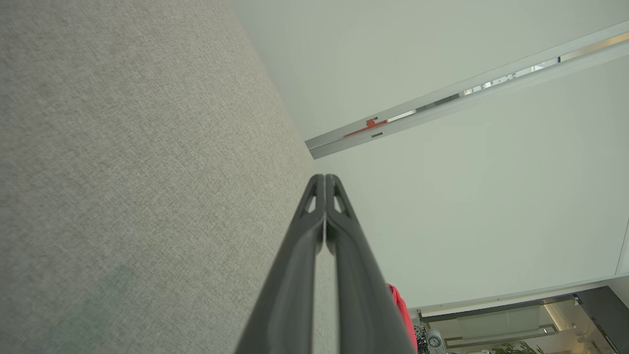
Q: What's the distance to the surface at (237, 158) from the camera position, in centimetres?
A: 25.2 cm
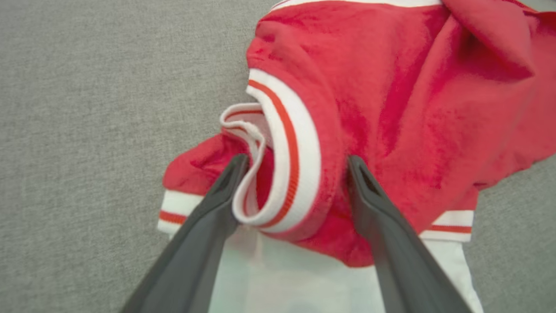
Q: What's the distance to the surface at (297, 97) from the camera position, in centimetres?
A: 10.7 cm
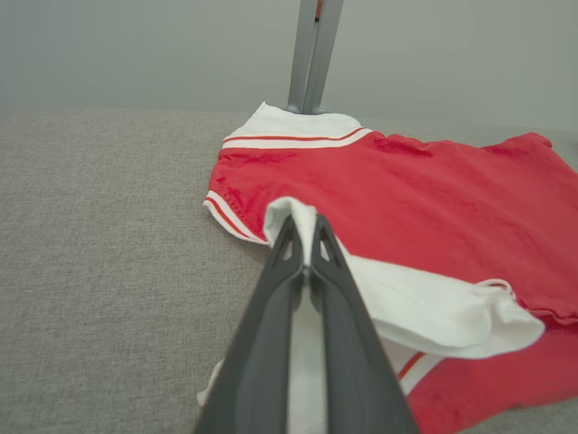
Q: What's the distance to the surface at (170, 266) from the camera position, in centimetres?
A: 18.0 cm
